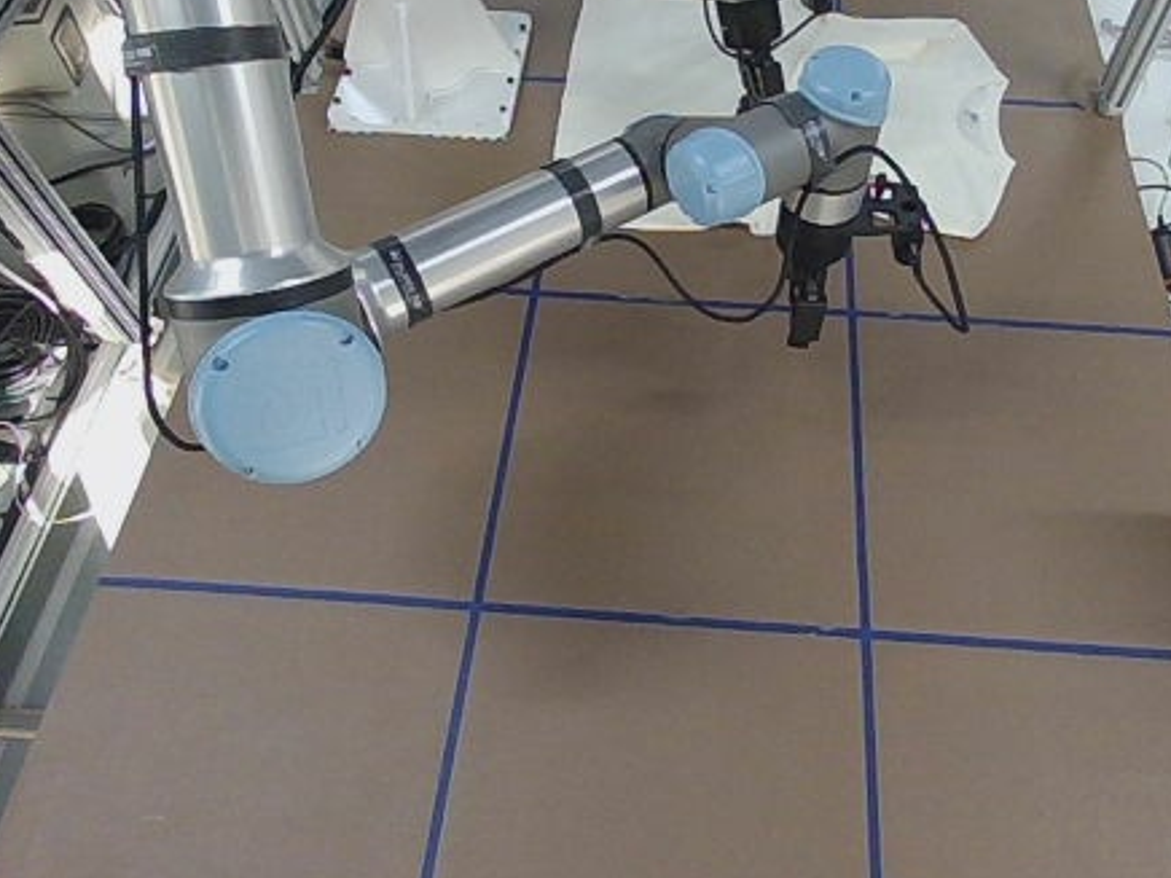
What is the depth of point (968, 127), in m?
1.414
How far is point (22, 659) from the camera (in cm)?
180.6
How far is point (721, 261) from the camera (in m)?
1.279
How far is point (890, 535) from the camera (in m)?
1.063
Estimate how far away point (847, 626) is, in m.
1.005
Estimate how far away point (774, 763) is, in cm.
93.2
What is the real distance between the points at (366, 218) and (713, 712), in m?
0.762
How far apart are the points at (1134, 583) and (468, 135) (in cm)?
100.8
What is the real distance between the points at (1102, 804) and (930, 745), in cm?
15.8
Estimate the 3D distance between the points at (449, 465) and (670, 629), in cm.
30.9
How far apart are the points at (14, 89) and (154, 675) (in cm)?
206.0
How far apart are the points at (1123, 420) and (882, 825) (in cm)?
53.9
